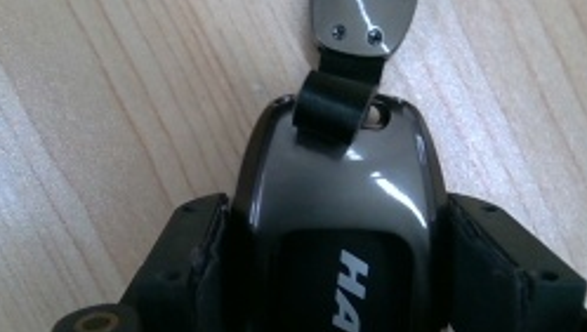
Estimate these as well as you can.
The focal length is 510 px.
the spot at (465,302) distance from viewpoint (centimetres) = 8.0
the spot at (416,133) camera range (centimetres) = 8.3
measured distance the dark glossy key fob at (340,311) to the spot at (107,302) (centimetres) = 5.6
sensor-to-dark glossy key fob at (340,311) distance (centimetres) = 8.1
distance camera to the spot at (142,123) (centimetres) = 11.0
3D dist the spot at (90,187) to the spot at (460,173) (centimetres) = 7.9
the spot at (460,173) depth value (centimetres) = 10.9
